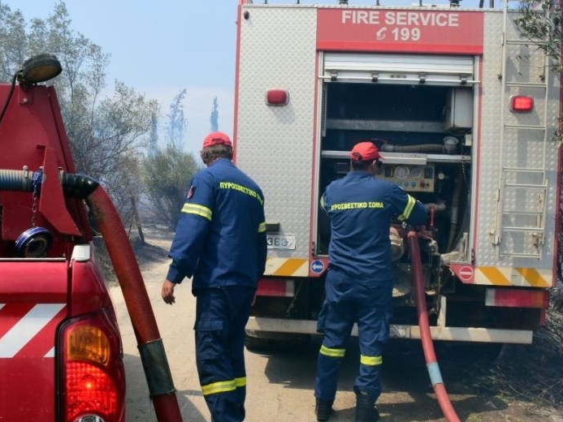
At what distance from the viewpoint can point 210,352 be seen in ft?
14.1

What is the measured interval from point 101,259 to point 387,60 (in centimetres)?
672

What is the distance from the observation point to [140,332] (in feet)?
8.75

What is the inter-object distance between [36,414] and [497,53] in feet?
15.7

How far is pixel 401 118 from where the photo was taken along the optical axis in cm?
697

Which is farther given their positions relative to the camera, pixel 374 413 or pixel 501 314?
pixel 501 314

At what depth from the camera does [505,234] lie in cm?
570

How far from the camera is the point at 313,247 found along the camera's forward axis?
5.85m

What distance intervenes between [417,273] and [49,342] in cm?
400

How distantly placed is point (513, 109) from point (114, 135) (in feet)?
41.1

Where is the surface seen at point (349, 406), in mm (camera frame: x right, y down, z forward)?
(532, 1530, 5720)

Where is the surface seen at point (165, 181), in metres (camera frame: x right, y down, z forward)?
(-3.68, -0.94, 22.77)

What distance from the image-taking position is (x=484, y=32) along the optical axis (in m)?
5.78

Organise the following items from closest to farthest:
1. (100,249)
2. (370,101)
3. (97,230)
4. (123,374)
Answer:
(123,374)
(97,230)
(370,101)
(100,249)

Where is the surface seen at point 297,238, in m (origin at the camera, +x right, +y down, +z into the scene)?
(0.13, 0.22, 5.83)

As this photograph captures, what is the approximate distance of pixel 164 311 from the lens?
9632 mm

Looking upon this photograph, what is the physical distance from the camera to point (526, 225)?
18.7 feet

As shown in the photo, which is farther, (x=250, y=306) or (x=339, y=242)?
(x=339, y=242)

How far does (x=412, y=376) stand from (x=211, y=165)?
3.19 m

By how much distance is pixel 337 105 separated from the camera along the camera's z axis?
22.7 ft

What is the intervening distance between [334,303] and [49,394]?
3.49 metres

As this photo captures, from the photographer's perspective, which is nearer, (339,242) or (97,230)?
(97,230)

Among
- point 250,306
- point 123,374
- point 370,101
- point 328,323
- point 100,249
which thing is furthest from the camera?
point 100,249
